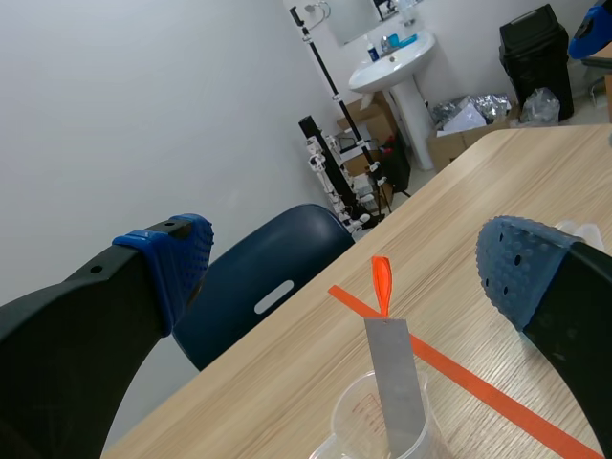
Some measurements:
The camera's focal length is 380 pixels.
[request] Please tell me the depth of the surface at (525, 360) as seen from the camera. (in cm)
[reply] 38.9 cm
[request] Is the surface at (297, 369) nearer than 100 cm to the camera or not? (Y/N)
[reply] Y
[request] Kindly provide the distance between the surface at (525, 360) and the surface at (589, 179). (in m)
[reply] 0.336 m
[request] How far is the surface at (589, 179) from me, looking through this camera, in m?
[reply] 0.558 m
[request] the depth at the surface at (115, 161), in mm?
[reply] 1182 mm
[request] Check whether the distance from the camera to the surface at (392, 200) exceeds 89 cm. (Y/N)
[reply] Y
